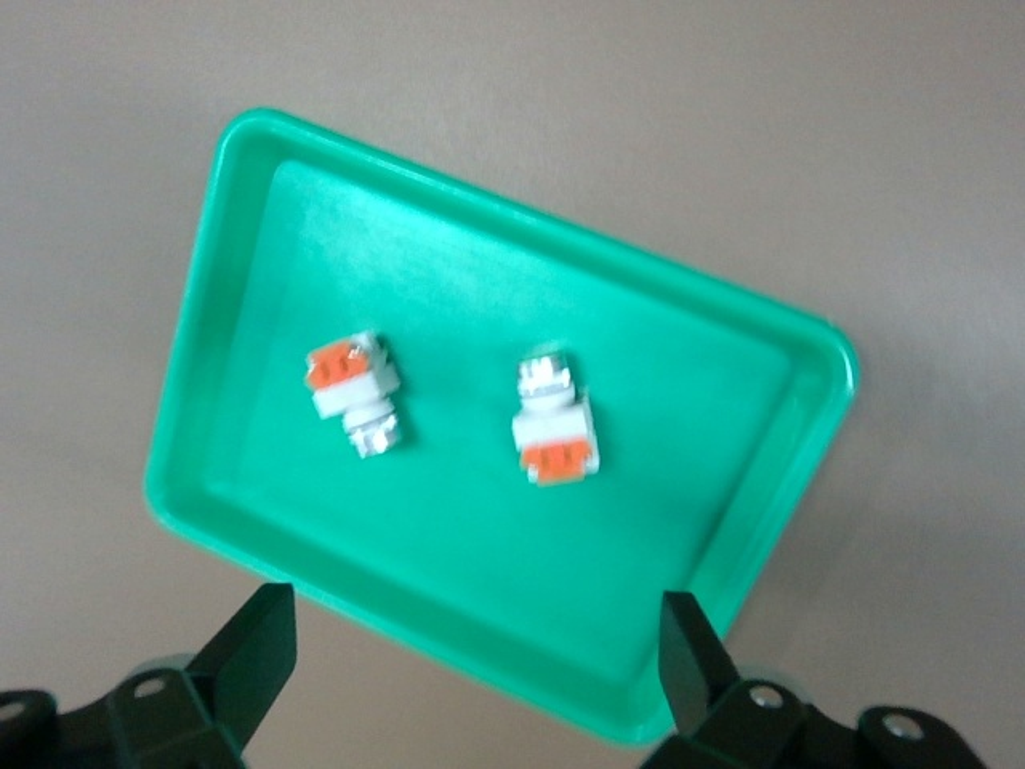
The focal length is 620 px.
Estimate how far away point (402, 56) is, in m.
0.314
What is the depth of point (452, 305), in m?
0.336
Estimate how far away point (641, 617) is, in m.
0.352
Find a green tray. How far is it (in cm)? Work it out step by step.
Pixel: (529, 585)
Edge pixels: (180, 323), (771, 550)
Size in pixels = √((771 - 180)² + (550 - 323)²) = 633 px
Real size ≈ 33.5 cm
Distance = focal length × real size / size in pixels = 620 × 33.5 / 633 = 32.8 cm
